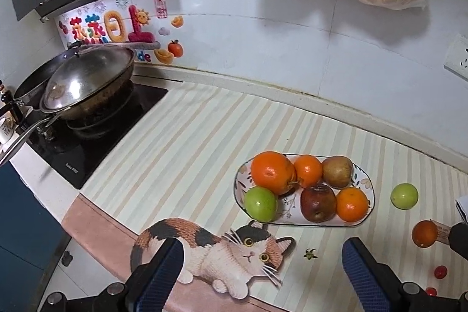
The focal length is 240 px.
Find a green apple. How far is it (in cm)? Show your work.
Position in the image: (260, 201)
Edge pixels: (244, 199), (276, 209)
Apparent size = √((276 - 244)² + (209 - 199)²) = 34 px
Real size ≈ 5.6 cm
Distance from the camera = focal length × real size / apparent size = 240 × 5.6 / 34 = 39.5 cm
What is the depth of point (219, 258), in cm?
38.7
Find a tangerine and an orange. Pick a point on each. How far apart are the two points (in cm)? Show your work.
Tangerine: pixel (308, 166), depth ≈ 42.9 cm
Orange: pixel (353, 204), depth ≈ 38.9 cm
Difference across the image ≈ 10.0 cm
Depth difference = 42.9 - 38.9 = 4.0 cm
Total distance = √(difference across the image² + depth difference²) = √(10.0² + 4.0²) = 10.8 cm
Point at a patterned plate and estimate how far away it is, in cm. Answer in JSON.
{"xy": [289, 204], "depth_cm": 44.3}
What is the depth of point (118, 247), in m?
0.384
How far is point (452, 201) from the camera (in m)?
0.455
